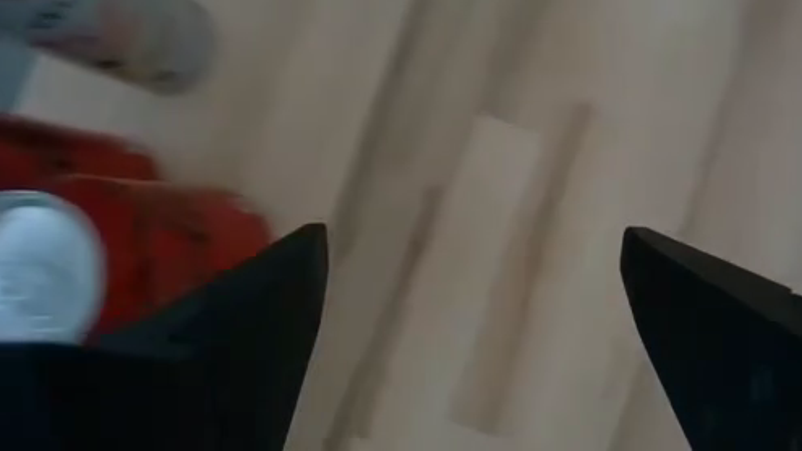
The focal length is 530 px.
With the camera turning rightward, would whatever is at the centre of the current view leave the shot earlier or later than the lid at (13, 281)?
[A] later
[B] earlier
=> A
Which side edge of the image, right or left, would the lid at (13, 281) reach first if pushed sideways along the shortest route out?
[A] left
[B] right
=> A
